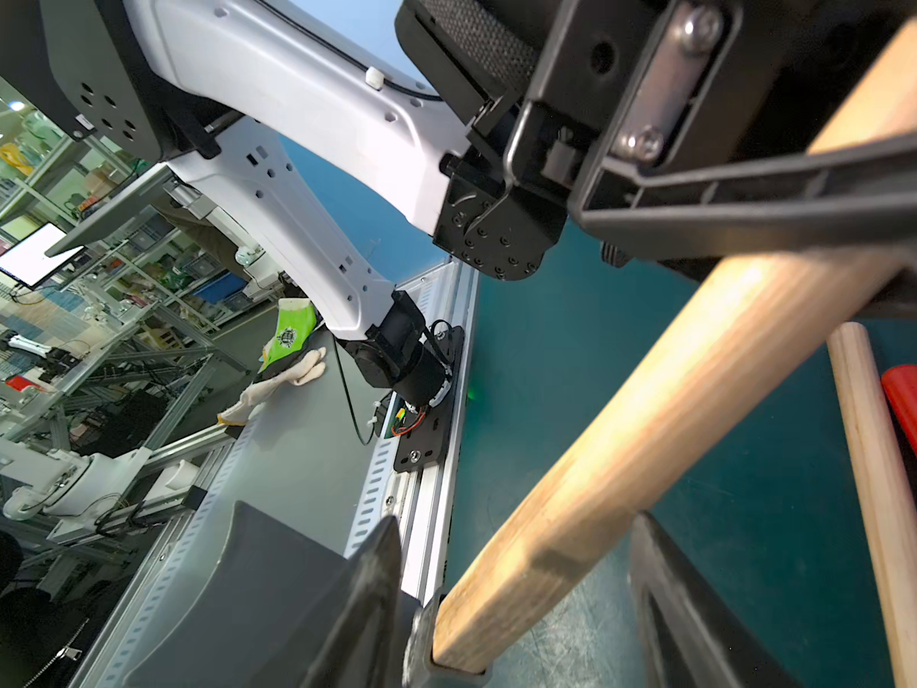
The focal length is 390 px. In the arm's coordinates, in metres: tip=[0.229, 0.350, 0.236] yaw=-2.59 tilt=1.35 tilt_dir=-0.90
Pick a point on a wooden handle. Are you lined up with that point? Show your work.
Wooden handle: at (776, 288)
Going straight down, the gripper lands at: (549, 573)
Error right in the image ≈ 0.065 m
Error up in the image ≈ 0.018 m
Image right, in the arm's axes = (cos(yaw), sin(yaw)) = (cos(-2.59), sin(-2.59)) = (-0.852, -0.524)
Image up, in the arm's axes = (-sin(yaw), cos(yaw)) = (0.524, -0.852)
Move = error right * image right + error up * image up = 0.065 * (-0.852, -0.524) + 0.018 * (0.524, -0.852) = (-0.046, -0.049) m
New position = tip + move = (0.229, 0.350) + (-0.046, -0.049) = (0.183, 0.301) m
Distance to move = sqrt((-0.046)^2 + (-0.049)^2) = 0.067 m
Lined up (within 0.02 m)? 0.067 >= 0.02, so no
